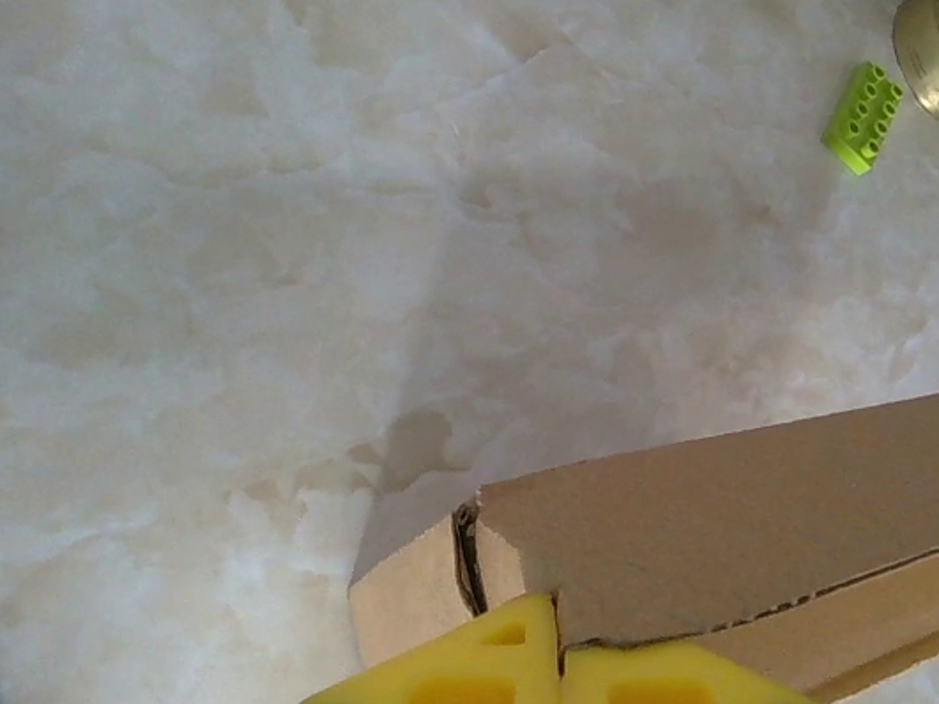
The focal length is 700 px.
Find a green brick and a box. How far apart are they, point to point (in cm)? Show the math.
Green brick: pixel (855, 137), depth ≈ 37.8 cm
Box: pixel (835, 549), depth ≈ 11.4 cm
Difference across the image ≈ 20.1 cm
Depth difference = 37.8 - 11.4 = 26.4 cm
Straight-line distance = √(difference across the image² + depth difference²) = √(20.1² + 26.4²) = 33.2 cm
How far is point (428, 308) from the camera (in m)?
0.276
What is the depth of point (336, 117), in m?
0.274
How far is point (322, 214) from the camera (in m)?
0.265
